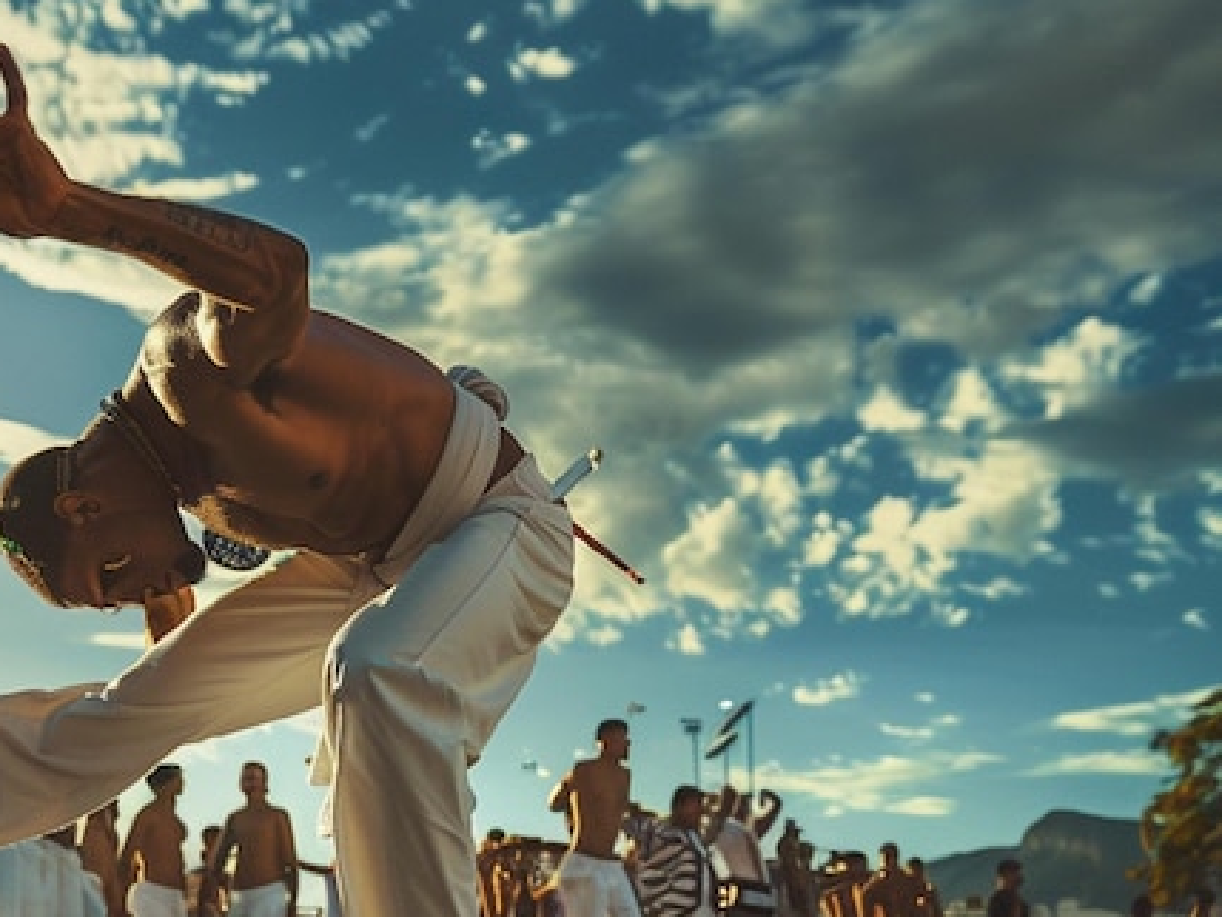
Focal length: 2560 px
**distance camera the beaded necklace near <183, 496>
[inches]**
109 inches

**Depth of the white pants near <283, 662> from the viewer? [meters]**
2.93 meters

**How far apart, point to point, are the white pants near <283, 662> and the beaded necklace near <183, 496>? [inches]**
10 inches

